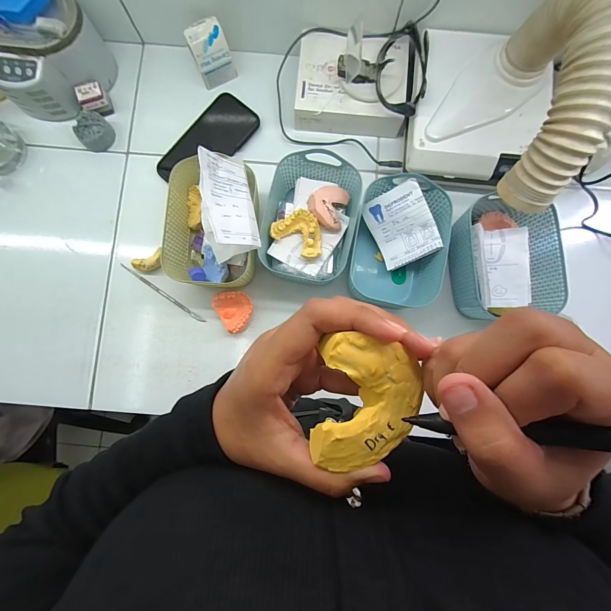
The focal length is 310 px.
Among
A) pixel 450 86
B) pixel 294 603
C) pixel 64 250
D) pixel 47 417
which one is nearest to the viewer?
pixel 294 603

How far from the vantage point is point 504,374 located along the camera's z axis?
10.8cm

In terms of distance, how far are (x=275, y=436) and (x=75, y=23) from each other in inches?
23.40

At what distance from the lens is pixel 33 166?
51.3cm

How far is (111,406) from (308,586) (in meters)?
0.429

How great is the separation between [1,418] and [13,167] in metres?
0.506

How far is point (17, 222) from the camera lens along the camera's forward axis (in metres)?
0.521

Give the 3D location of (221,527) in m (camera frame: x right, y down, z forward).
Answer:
(-0.039, 0.104, 0.146)

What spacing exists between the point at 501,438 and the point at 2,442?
3.090 feet

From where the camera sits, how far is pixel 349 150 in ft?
1.637

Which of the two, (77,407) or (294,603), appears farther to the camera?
(77,407)

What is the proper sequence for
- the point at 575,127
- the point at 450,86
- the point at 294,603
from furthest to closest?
the point at 450,86, the point at 575,127, the point at 294,603

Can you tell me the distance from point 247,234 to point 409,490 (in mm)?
287

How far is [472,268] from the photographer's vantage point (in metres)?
0.396

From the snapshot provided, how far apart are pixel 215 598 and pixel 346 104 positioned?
0.541 m

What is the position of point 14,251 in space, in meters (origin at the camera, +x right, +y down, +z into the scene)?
(-0.436, -0.080, 0.466)

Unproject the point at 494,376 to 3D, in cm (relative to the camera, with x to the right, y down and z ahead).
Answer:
(6.7, 2.5, 11.1)

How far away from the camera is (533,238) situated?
0.432 metres

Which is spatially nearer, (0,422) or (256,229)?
(256,229)

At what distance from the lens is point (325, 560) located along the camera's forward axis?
5.39 inches

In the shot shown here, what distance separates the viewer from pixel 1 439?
0.661 meters

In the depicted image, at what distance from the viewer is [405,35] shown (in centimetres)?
45.3
